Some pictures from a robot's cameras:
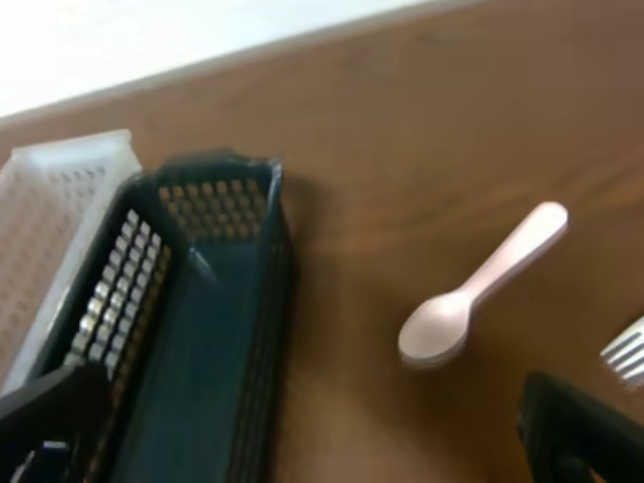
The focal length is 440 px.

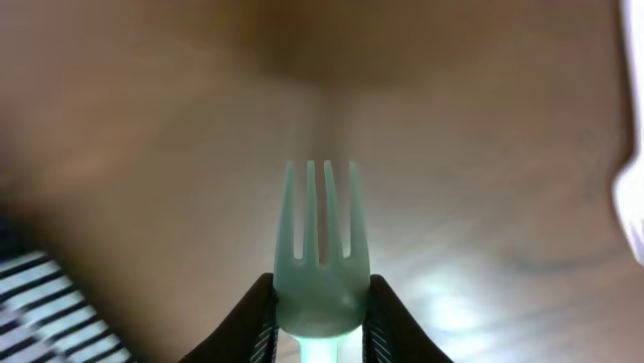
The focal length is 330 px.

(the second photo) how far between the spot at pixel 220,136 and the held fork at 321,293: 0.130 metres
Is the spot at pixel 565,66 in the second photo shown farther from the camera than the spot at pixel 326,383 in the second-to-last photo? No
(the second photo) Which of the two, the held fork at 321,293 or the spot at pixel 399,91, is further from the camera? The spot at pixel 399,91
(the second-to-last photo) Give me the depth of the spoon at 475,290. 0.293 metres
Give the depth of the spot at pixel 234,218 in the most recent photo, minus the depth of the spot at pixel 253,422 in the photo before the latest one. -0.037 metres
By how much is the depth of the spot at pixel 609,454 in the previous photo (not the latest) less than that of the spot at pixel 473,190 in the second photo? 0.114 metres
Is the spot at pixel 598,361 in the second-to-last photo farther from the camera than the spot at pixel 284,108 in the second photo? Yes
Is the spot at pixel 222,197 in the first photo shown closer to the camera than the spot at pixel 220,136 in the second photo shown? No
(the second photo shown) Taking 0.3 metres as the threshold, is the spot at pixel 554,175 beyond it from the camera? No
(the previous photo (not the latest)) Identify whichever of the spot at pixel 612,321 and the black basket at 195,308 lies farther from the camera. The black basket at 195,308
